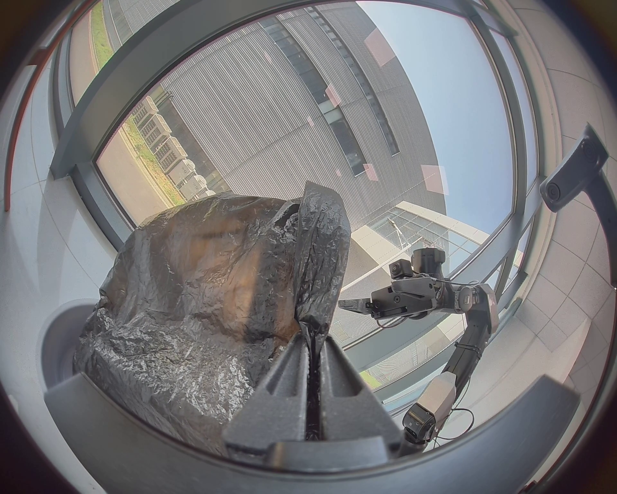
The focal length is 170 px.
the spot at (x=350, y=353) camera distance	33 in.
